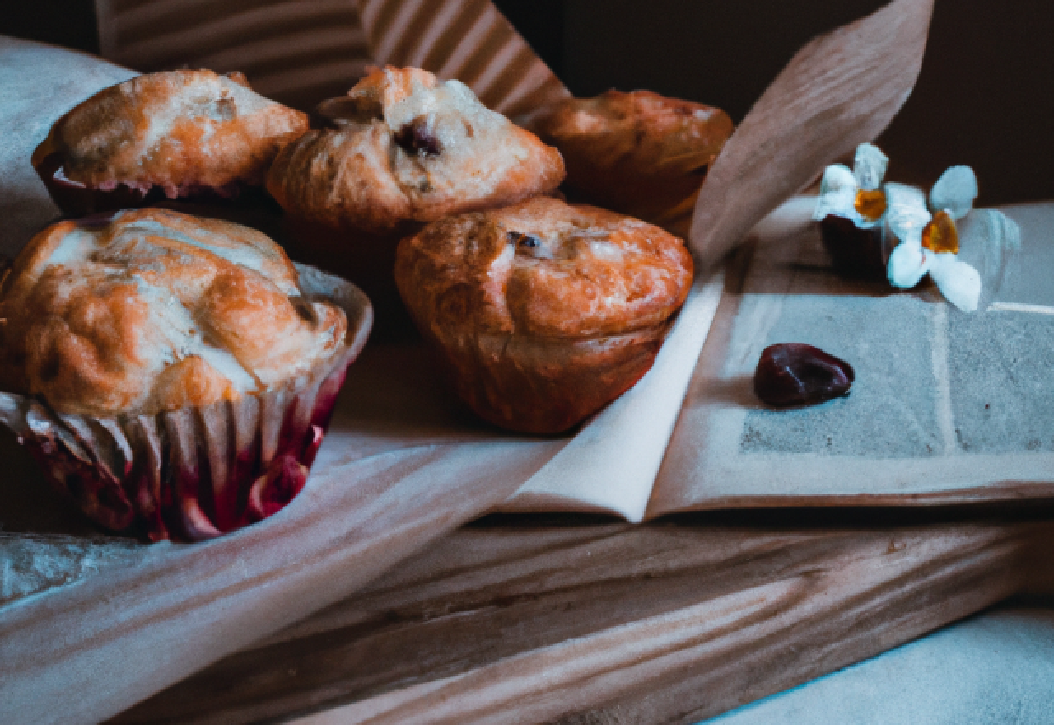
Seen from the camera, of the white flower near (932, 236) and the golden brown muffin near (544, 307) the further one is the white flower.
Lengthwise, the white flower near (932, 236) comes in at around 1.4 in.
For the muffin near (399, 172), the width is 2.4 in.
The physical width of the dried berry near (801, 374) comes out to 0.6 in.
The estimate for the length of the dried berry near (801, 374) is 1.0 in.
